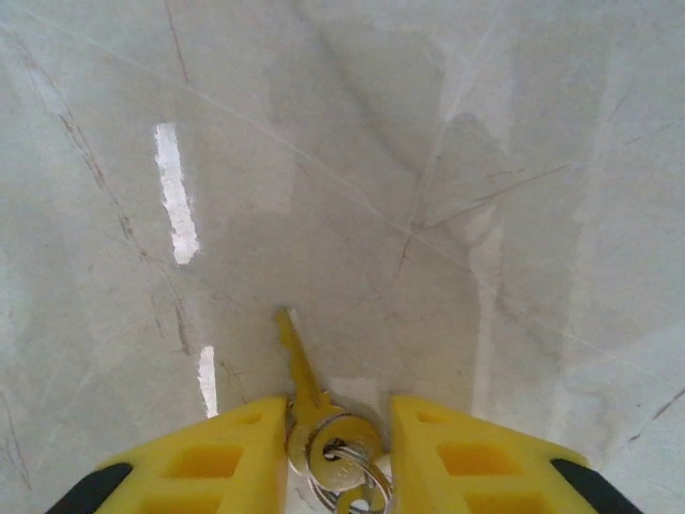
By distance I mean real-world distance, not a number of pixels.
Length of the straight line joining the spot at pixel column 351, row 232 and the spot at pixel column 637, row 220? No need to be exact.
My estimate is 5 centimeters.
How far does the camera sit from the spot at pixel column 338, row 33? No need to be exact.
That's 7 centimeters.
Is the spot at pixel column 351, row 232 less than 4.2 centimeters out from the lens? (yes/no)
no
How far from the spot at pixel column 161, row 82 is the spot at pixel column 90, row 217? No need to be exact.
Approximately 3 centimeters.
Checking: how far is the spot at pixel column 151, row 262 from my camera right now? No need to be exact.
The depth is 8 centimeters.
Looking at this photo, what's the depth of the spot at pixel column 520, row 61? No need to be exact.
Estimated at 7 centimeters.
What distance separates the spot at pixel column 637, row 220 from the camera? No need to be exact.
Roughly 8 centimeters from the viewpoint.
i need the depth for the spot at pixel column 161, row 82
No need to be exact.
About 7 centimeters.
